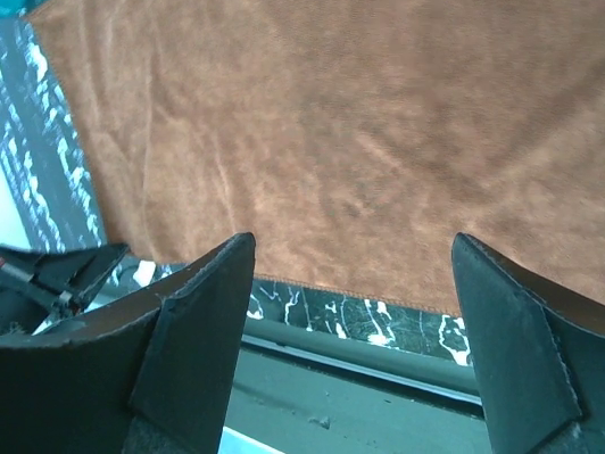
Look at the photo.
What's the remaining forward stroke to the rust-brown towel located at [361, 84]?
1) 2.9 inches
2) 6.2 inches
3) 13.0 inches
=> 2
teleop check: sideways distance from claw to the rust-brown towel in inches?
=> Right by 0.2 inches
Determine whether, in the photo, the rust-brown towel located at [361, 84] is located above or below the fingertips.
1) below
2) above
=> 2
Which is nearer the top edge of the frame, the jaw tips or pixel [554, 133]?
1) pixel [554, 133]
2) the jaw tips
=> 1
